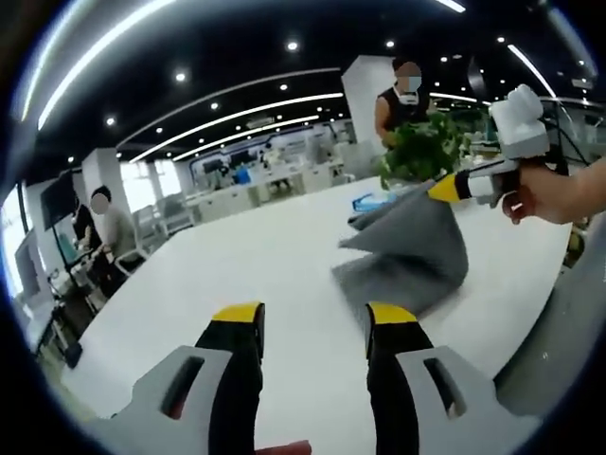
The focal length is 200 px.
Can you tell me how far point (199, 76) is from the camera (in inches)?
95.11

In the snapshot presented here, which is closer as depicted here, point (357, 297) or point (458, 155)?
point (357, 297)

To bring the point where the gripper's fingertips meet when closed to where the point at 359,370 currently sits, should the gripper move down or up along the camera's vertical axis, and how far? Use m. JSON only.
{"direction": "down", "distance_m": 0.126}

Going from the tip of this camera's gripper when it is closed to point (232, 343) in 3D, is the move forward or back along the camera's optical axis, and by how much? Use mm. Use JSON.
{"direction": "back", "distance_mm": 57}

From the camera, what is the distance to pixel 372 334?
0.255ft

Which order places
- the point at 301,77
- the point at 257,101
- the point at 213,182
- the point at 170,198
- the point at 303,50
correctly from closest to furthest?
the point at 170,198, the point at 303,50, the point at 301,77, the point at 257,101, the point at 213,182

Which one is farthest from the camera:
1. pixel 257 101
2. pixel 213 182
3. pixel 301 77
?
pixel 213 182

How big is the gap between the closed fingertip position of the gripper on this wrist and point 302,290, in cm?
25.6

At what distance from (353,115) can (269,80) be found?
6.494 feet

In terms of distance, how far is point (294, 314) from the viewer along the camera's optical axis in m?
0.308

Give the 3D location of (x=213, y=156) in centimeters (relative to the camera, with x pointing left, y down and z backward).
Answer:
(288.0, -188.4, -525.0)

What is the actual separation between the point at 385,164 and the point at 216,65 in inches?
137.48

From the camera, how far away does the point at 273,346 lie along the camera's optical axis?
247 millimetres

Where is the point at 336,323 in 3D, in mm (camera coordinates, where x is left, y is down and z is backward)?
(-38, 152, -269)

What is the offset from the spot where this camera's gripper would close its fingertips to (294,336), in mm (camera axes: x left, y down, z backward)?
(23, 119, -137)

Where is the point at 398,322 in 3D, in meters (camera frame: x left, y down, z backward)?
(-0.041, 0.048, -0.080)

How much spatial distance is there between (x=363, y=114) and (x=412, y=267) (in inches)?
160.00

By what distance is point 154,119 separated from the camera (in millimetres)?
2810

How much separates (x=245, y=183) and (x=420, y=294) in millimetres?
3339

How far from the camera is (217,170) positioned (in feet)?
17.126

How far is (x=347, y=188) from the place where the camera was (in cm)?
114.2

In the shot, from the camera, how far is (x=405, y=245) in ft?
0.868

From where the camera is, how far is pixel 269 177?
10.456 feet

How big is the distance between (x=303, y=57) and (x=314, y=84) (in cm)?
137.2

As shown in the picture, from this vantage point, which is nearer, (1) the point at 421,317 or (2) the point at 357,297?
(1) the point at 421,317

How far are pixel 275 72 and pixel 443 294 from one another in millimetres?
4402

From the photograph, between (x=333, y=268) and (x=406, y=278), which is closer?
(x=406, y=278)
